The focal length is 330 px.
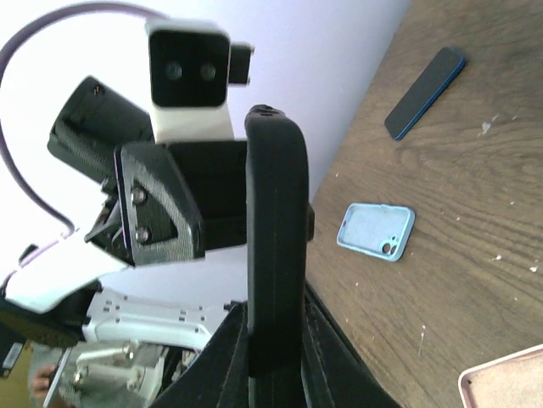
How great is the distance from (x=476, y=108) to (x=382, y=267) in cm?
23.9

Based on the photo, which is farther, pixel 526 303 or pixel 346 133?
pixel 346 133

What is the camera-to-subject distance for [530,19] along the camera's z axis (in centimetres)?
39.2

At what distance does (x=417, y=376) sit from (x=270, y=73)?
2.012 ft

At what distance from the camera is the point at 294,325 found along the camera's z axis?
0.236 feet

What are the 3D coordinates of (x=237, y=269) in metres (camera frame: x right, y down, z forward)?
(-0.082, 0.165, 0.828)

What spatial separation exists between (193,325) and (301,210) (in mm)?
452

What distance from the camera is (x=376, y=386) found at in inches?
2.11

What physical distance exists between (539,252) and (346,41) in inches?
23.84

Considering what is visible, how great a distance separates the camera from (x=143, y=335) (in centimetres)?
46.1

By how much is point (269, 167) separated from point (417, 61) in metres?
0.624

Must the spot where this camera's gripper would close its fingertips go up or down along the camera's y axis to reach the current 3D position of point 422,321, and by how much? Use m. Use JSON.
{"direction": "down", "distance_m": 0.098}

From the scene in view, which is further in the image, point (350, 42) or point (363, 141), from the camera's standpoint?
point (350, 42)

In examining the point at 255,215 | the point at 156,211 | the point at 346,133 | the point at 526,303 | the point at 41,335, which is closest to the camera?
the point at 255,215

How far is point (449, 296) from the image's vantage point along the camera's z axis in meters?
0.353

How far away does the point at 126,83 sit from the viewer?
25.65 inches

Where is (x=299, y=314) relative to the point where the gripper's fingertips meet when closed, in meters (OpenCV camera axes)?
(0.005, -0.010, -0.023)

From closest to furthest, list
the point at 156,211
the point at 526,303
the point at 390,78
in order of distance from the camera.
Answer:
the point at 156,211
the point at 526,303
the point at 390,78

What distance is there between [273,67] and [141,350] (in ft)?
3.972

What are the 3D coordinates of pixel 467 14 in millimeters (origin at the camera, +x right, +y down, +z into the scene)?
(302, -290, 501)

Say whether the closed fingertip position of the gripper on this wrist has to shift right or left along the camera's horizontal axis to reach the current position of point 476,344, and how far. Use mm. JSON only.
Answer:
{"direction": "right", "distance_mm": 193}

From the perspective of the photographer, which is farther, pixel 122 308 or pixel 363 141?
pixel 363 141

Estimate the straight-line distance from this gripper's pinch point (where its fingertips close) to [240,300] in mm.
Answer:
789

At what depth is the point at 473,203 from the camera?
1.210 ft

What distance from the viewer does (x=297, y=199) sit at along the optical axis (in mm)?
66

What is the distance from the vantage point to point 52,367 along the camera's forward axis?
2.962 feet

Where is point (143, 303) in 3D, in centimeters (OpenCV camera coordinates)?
(-18.1, 14.3, 47.3)
